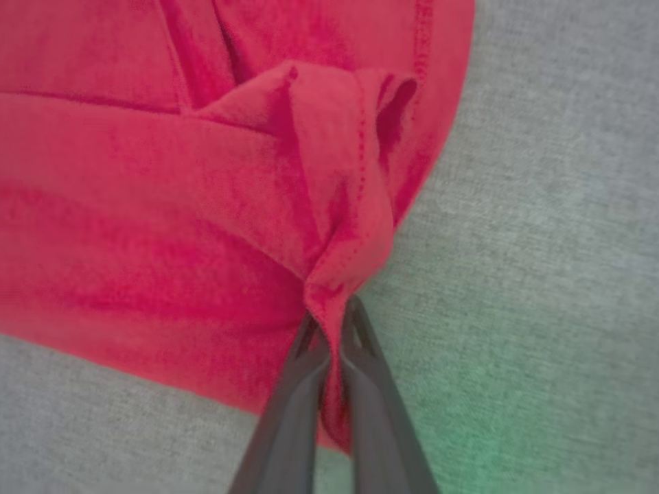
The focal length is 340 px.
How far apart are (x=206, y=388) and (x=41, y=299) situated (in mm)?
60

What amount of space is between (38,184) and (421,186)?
0.12m

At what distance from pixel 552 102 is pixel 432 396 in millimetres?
90

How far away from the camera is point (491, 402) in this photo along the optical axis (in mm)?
93

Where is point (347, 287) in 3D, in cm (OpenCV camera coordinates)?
(0.5, 1.0, 8.5)

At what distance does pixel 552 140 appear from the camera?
0.310 feet

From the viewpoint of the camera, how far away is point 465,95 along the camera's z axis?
97mm

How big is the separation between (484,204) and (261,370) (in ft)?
0.26

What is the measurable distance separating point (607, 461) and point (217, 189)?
131mm

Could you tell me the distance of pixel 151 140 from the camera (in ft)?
0.31

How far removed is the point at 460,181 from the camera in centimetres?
9.5

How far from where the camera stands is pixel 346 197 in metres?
0.08

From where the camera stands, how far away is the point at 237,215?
0.09 m

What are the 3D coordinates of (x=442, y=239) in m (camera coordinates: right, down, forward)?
(0.032, -0.002, 0.095)

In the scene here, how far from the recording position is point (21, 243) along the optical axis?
10.4cm

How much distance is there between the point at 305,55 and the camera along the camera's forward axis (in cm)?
9.6

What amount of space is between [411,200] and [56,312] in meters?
0.11

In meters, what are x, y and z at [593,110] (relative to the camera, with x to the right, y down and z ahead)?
(0.075, -0.039, 0.094)
